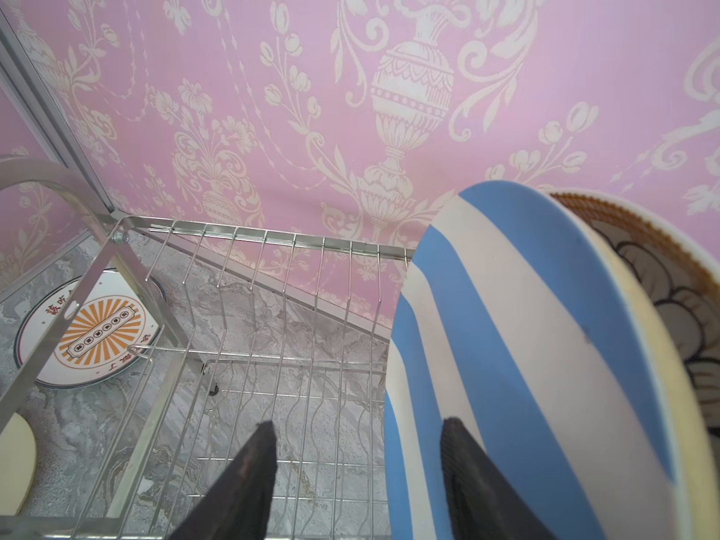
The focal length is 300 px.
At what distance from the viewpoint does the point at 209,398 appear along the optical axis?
0.469 m

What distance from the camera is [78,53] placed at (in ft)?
1.366

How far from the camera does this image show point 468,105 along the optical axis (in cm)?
29.0

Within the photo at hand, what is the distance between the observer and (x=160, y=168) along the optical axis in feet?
1.728

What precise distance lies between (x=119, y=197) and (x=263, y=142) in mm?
459

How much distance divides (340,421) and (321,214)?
30.4 centimetres

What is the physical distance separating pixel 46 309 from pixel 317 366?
45.2 centimetres

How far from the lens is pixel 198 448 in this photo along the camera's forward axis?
0.432 m

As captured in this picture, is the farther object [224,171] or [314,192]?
[224,171]

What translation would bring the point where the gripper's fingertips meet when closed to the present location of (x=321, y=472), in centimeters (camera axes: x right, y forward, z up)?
(-5.6, 34.3, -22.2)

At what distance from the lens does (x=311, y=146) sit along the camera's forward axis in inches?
15.15

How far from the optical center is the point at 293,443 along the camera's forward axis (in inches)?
17.89

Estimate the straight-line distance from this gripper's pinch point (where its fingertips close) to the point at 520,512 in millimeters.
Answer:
47

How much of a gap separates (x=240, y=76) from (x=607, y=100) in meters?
0.372

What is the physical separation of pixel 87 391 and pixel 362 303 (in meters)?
0.445

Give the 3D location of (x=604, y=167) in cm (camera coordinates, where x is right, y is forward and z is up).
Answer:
(22.9, 28.6, 9.0)

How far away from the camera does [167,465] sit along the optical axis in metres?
0.415

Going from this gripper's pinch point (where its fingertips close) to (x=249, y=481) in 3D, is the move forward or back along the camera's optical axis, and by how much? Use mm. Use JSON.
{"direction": "back", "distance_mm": 23}

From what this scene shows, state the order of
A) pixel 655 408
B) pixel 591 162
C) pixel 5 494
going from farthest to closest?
pixel 5 494
pixel 591 162
pixel 655 408

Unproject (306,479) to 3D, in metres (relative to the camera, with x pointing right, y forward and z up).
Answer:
(-0.077, 0.432, -0.276)

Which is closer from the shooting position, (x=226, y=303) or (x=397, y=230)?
(x=397, y=230)

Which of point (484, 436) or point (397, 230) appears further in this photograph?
point (397, 230)

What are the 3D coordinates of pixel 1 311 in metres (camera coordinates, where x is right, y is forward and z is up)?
(-0.592, 0.491, -0.063)

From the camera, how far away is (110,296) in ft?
1.739

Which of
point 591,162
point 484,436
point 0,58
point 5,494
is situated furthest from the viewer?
point 0,58

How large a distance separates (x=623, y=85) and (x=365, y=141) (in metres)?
0.232

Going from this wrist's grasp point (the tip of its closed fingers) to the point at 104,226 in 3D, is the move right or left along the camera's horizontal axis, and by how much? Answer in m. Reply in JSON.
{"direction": "left", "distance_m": 0.182}
